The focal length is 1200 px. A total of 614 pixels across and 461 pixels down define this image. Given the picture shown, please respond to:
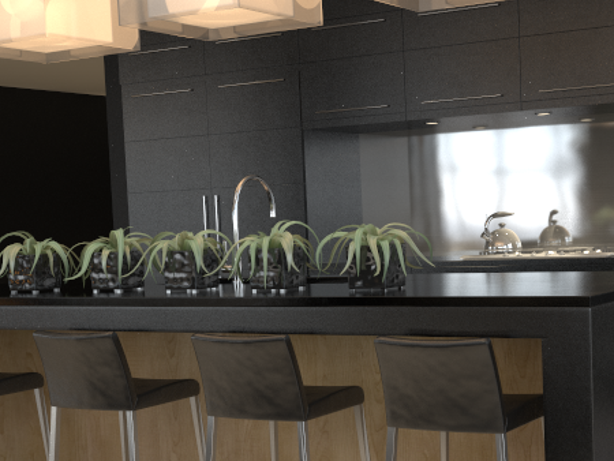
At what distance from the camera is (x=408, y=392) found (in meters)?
3.49

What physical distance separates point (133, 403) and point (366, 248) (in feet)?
3.19

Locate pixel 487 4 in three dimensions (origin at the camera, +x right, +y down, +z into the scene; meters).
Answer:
(1.00, -1.24, 6.72)

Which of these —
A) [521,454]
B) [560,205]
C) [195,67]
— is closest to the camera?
[521,454]

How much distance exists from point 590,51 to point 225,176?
8.15 feet

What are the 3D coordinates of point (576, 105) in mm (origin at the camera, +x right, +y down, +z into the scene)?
(1446, -666, 6483)

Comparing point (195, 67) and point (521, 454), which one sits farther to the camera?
point (195, 67)

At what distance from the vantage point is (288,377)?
372 centimetres

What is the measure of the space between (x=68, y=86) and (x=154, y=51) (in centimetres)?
469

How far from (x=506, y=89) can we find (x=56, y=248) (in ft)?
9.79

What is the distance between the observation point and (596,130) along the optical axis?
7136mm

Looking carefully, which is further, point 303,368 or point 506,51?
point 506,51

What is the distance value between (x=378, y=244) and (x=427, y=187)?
3.90 metres

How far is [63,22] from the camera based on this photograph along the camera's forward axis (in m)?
4.78

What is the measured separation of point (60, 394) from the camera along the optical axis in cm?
426

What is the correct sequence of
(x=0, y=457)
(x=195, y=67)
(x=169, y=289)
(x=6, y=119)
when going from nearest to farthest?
(x=169, y=289) < (x=0, y=457) < (x=195, y=67) < (x=6, y=119)

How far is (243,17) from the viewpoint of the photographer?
4.60 m

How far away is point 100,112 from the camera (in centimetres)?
1333

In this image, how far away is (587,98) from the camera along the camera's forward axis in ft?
21.2

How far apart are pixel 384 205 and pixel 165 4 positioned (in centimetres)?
373

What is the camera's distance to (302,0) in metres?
4.56

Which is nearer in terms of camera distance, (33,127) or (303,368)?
(303,368)

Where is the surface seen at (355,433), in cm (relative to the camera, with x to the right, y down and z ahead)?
(18, 74, 435)
